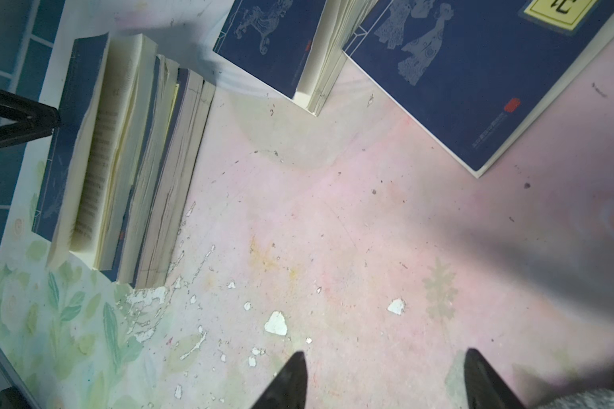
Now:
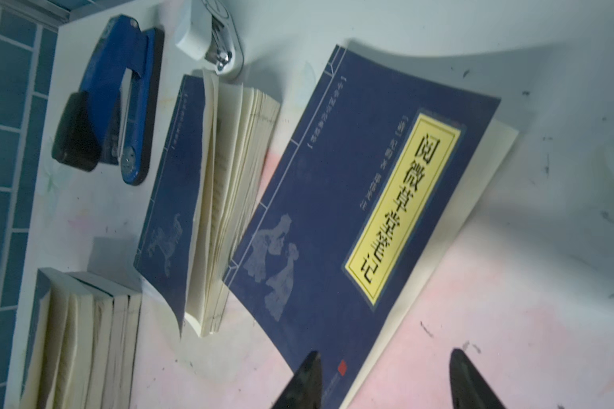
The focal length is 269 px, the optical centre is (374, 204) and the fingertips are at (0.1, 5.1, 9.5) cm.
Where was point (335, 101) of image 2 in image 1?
out of view
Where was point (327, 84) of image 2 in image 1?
out of view
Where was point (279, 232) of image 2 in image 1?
out of view
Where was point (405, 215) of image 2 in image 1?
out of view
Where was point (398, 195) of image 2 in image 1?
out of view
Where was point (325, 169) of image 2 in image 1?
out of view
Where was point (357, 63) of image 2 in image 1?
out of view
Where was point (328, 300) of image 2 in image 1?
[491, 52]
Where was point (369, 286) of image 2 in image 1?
[565, 16]
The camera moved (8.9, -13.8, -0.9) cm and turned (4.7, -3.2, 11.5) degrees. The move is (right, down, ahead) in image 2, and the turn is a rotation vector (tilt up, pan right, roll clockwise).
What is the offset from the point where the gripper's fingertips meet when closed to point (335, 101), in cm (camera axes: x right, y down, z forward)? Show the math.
In image 1: out of view, so can't triangulate
Depth ≈ 18.1 cm
Right of the camera ≈ -2.6 cm
Down from the camera ≈ -6.5 cm
From the fingertips = (right, down, depth) - fingertips = (-2.6, -6.5, 18.1) - (0.1, 5.1, 9.5) = (-2.7, -11.6, 8.6) cm
If I closed now, would that point be between the fingertips? no
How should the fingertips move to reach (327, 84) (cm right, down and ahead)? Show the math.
In image 1: out of view, so can't triangulate
Depth ≈ 18.5 cm
Right of the camera ≈ -3.2 cm
Down from the camera ≈ -7.7 cm
From the fingertips = (right, down, depth) - fingertips = (-3.2, -7.7, 18.5) - (0.1, 5.1, 9.5) = (-3.3, -12.8, 9.0) cm
If I closed now, would that point be between the fingertips? no
